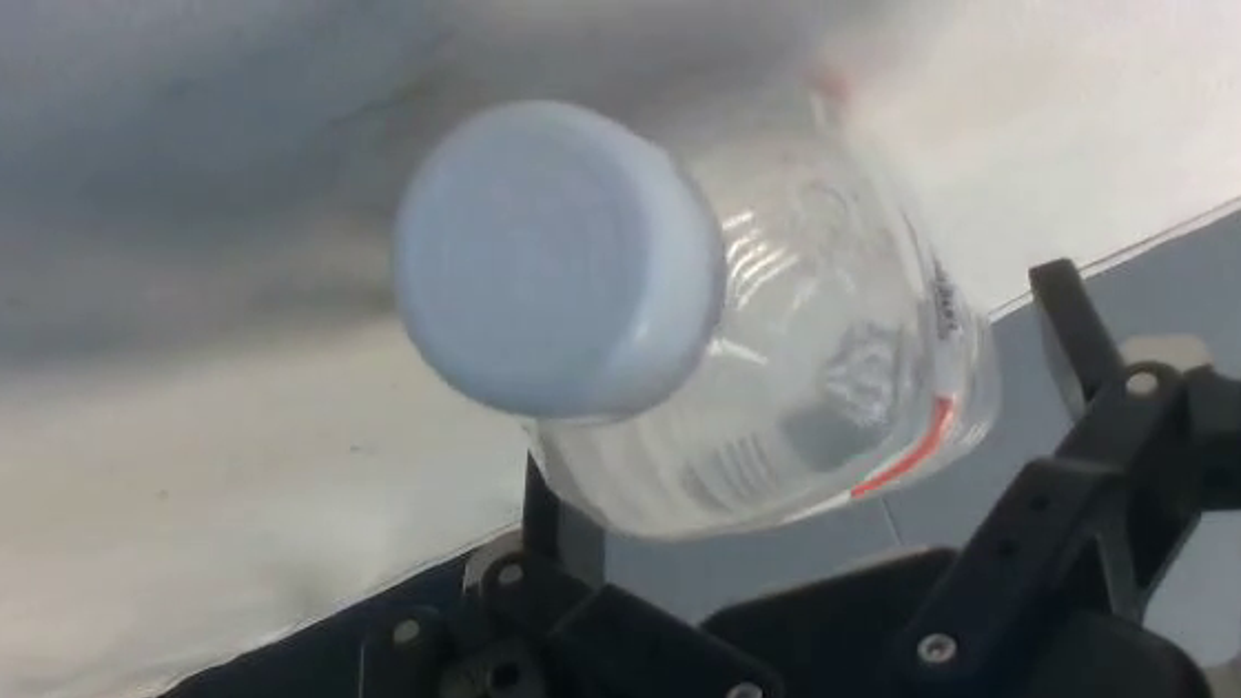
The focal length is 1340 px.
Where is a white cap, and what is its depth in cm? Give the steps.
Pixel: (559, 260)
Edges: (393, 259), (723, 259)
Apparent size = 723 − 393 = 330 px
True size ≈ 3.5 cm
Depth = focal length × true size ÷ apparent size = 1340 × 3.5 ÷ 330 = 14.2 cm
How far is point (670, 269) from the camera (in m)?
0.134
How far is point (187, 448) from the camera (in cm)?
29.7
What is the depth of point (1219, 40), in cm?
29.6
